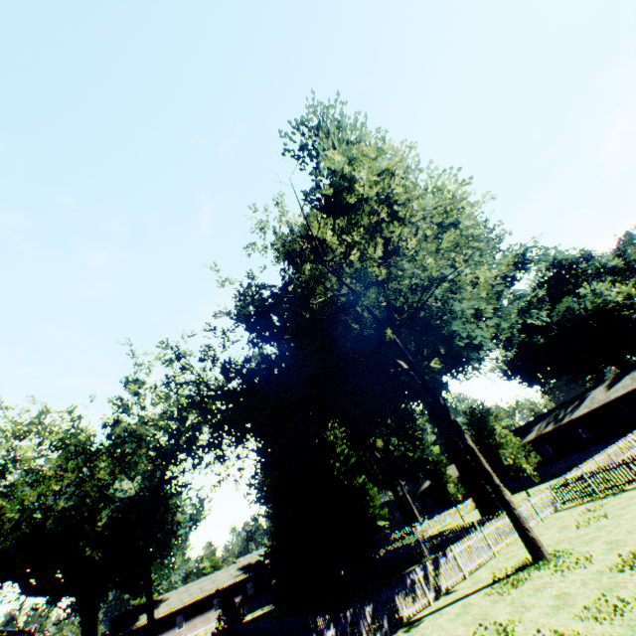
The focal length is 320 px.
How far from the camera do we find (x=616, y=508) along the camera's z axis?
14.8 meters

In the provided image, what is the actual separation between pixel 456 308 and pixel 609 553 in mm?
12433

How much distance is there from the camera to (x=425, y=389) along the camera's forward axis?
1652cm

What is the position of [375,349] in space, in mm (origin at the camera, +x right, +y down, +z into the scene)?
(3838, 2103, 21359)

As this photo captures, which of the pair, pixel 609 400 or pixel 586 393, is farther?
pixel 586 393

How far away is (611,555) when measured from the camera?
10.3 metres

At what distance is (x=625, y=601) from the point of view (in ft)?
24.3

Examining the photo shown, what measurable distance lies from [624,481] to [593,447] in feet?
79.3

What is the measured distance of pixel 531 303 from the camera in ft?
132

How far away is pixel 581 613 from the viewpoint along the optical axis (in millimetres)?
7871

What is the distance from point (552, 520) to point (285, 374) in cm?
1836

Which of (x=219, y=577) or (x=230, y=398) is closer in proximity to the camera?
(x=230, y=398)

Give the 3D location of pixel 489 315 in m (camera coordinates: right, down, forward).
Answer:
(10.55, -0.15, 19.58)

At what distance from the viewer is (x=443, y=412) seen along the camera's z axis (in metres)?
16.0

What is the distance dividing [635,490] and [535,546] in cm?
833

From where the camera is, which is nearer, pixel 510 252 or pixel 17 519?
pixel 17 519

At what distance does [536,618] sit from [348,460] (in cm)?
5008

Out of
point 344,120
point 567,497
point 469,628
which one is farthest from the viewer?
point 344,120

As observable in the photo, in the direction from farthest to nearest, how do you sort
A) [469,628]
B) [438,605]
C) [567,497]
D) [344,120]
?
[344,120] > [567,497] > [438,605] > [469,628]

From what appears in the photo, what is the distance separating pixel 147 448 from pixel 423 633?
30.4 metres

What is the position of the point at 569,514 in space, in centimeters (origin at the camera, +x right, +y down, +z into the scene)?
(1399, 1090, 1766)

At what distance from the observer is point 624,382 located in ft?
114

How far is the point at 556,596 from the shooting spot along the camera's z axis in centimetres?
930
